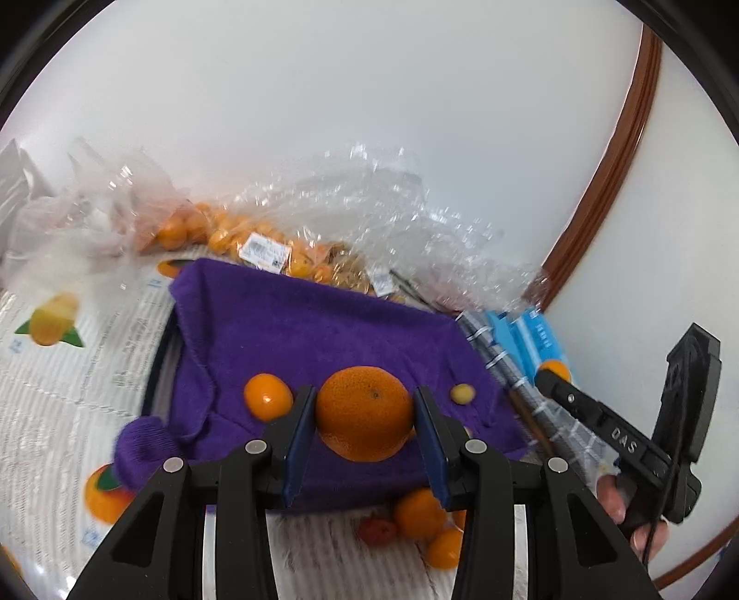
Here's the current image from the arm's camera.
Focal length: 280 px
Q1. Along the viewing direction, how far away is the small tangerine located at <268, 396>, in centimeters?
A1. around 17.8 centimeters

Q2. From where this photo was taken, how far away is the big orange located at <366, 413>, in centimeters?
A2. around 10.1 centimeters

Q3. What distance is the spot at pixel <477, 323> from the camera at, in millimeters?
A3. around 365 millimeters

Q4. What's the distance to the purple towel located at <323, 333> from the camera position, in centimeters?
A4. around 29.2 centimeters

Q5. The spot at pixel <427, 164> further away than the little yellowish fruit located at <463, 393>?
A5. yes

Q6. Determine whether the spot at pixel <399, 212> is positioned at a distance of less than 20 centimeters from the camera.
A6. no

